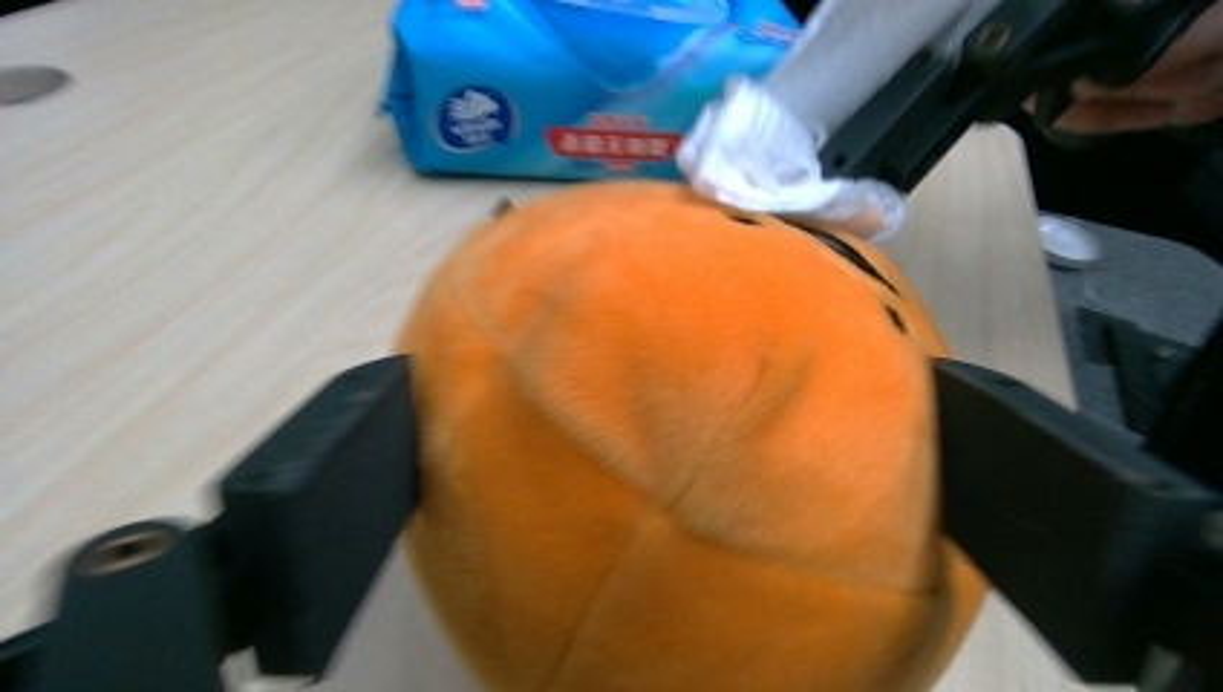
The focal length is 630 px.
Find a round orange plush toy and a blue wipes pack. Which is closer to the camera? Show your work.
Round orange plush toy: pixel (676, 540), depth ≈ 8.8 cm
Blue wipes pack: pixel (555, 90), depth ≈ 26.5 cm
Depths: 8.8 < 26.5
Answer: round orange plush toy
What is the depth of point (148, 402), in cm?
19.6
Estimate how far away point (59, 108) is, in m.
0.31
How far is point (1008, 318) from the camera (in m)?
0.26
